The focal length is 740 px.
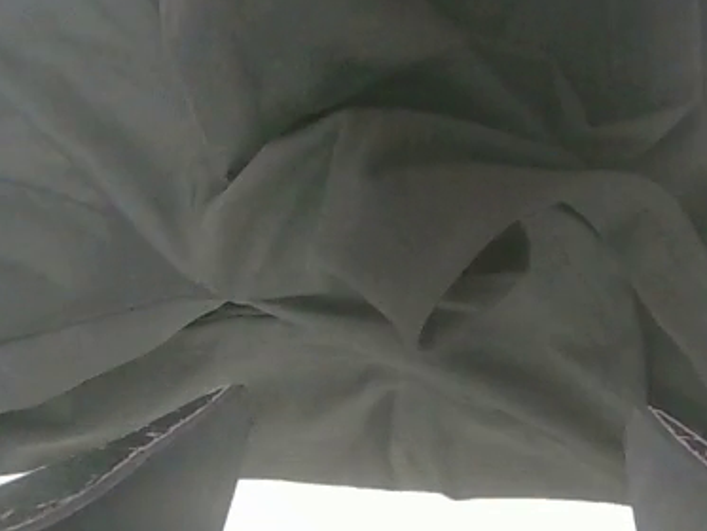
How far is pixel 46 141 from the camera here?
0.289 metres

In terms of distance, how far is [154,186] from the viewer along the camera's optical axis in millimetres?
267

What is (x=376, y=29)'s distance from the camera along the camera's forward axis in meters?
0.163

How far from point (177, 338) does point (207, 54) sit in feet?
0.593

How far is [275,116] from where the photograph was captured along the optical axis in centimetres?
18.4

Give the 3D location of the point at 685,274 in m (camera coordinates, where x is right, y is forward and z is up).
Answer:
(0.087, 0.179, -0.003)

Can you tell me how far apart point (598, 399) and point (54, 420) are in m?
0.301

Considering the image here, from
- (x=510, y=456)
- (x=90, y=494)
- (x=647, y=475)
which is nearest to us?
(x=90, y=494)

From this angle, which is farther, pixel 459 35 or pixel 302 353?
pixel 302 353

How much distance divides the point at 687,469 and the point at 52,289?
0.976 feet

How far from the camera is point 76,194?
0.990 ft

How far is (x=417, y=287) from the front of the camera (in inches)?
6.85

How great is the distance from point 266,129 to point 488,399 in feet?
0.365

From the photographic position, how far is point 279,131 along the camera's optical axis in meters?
0.189

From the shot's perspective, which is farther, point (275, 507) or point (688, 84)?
point (275, 507)

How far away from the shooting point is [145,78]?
0.248 m

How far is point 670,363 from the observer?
0.628 ft

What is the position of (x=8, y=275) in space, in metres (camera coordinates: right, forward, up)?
(-0.156, 0.348, -0.006)

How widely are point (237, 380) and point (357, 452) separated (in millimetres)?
62

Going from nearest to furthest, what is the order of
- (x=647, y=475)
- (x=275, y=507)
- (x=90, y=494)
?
(x=90, y=494) → (x=647, y=475) → (x=275, y=507)

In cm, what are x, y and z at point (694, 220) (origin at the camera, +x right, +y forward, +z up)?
(8.9, 18.0, 1.1)

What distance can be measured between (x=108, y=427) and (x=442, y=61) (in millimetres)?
287
